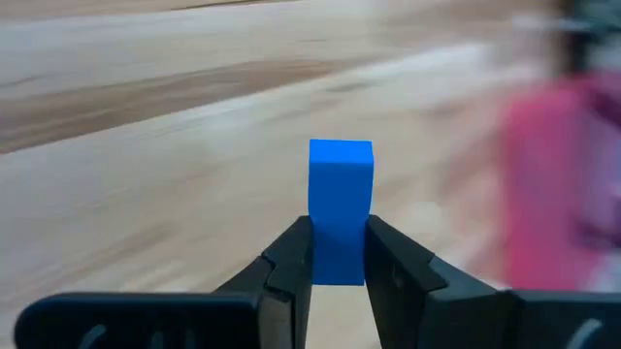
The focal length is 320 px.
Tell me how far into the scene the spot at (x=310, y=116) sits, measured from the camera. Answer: approximately 7.7 inches
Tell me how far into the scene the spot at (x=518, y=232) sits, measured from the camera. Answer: approximately 14.4 inches
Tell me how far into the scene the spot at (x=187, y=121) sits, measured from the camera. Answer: approximately 6.1 inches
